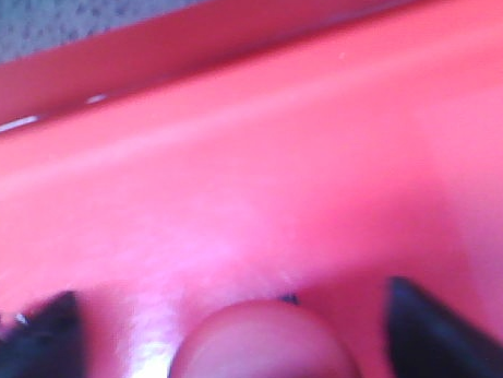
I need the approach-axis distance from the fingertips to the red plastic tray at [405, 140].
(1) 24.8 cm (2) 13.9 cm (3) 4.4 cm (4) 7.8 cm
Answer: (4) 7.8 cm
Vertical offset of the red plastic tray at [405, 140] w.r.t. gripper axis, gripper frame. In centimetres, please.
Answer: 1.9 cm up
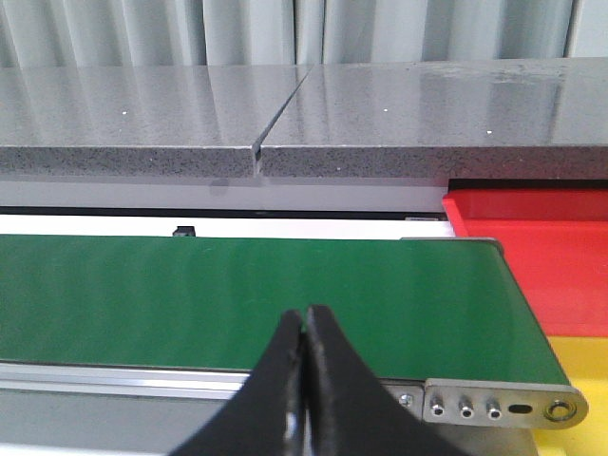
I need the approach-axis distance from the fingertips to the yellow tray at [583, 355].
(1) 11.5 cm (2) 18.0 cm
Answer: (2) 18.0 cm
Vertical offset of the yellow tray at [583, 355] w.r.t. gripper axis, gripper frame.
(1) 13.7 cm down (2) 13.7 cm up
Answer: (1) 13.7 cm down
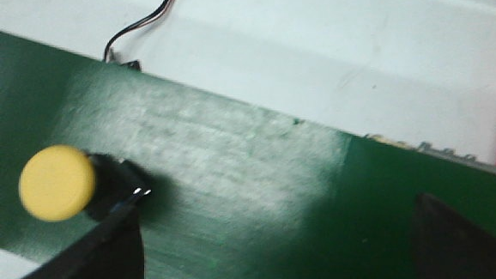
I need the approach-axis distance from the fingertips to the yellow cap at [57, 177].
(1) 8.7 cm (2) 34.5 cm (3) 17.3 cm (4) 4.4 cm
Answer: (1) 8.7 cm
